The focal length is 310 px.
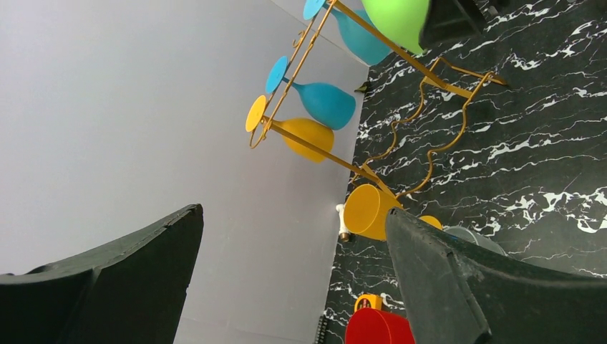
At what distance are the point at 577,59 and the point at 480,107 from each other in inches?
5.75

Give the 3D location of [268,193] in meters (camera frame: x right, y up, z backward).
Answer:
(-0.069, -0.042, -0.722)

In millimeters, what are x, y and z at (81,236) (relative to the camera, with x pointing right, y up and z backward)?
(-373, -107, -528)

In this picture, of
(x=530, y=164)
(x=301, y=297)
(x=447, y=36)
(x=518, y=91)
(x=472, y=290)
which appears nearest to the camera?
(x=472, y=290)

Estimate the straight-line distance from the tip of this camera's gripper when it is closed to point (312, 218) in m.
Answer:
0.63

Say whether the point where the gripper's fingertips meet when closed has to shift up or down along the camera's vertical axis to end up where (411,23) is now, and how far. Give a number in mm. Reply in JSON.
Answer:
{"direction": "up", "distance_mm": 196}

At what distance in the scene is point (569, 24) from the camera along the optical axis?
0.49 m

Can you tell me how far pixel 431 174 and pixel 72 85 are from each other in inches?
27.48

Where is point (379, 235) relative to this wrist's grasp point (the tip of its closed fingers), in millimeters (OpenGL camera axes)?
(134, -80, -351)

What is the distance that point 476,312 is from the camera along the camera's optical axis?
0.07 metres

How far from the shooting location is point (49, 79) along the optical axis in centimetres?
54.2

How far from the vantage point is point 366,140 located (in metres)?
0.84

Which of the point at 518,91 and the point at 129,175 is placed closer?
the point at 518,91

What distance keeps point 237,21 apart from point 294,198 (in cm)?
45.5

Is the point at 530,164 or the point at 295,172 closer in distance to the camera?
the point at 530,164

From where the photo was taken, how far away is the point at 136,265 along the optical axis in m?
0.09

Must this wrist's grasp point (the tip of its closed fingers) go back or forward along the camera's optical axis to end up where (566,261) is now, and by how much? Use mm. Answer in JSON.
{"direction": "forward", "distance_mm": 238}

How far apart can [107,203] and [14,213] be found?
12.8 cm

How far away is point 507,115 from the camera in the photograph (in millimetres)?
525

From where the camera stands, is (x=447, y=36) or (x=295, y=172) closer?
(x=447, y=36)

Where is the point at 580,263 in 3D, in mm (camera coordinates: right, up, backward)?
(348, -108, -375)

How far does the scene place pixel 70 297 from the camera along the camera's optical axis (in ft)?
0.21

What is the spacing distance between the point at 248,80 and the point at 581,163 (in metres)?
0.64

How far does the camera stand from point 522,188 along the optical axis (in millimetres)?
463

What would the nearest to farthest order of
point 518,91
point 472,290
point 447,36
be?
1. point 472,290
2. point 447,36
3. point 518,91

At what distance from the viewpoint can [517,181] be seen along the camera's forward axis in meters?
0.47

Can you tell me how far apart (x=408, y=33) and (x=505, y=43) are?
1.114 feet
